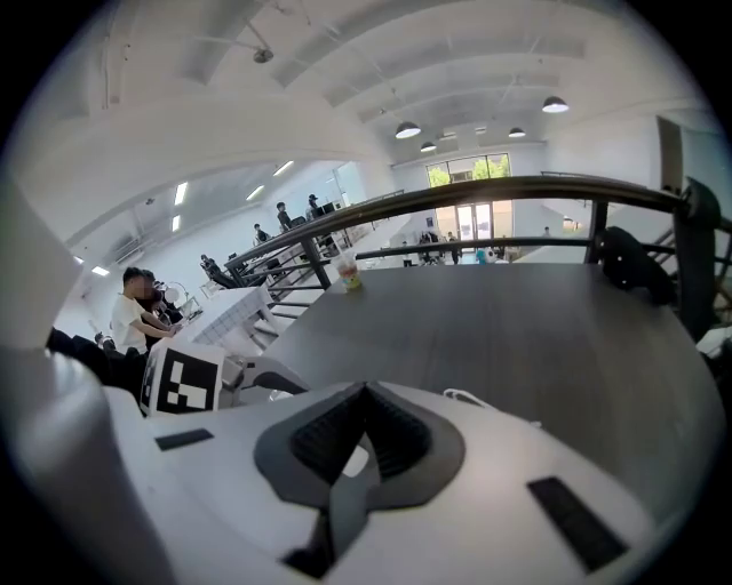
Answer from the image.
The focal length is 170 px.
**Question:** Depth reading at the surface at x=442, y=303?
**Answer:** It's 44.7 cm away.

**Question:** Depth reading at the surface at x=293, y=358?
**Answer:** It's 43.6 cm away.

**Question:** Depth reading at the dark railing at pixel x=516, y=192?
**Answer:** It's 43.6 cm away.

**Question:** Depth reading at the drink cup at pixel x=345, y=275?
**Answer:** It's 65.2 cm away.

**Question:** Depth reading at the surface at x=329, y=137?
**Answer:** It's 312.8 cm away.

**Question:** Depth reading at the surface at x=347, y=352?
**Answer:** It's 40.3 cm away.

